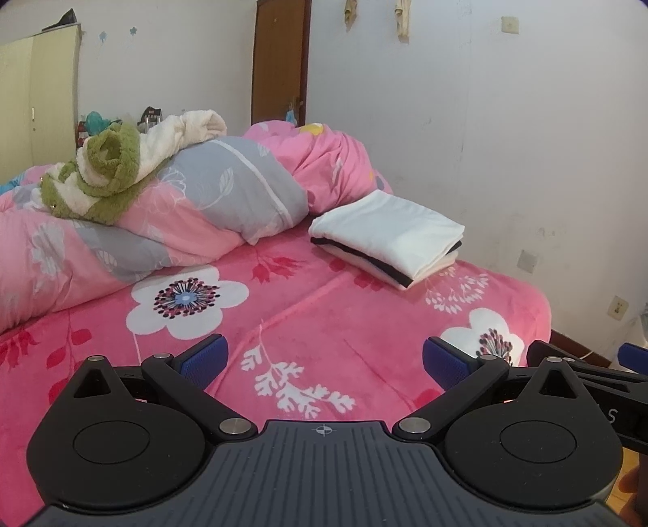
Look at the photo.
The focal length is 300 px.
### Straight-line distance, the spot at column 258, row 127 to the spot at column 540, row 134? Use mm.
1159 mm

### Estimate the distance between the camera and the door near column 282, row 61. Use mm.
2050 mm

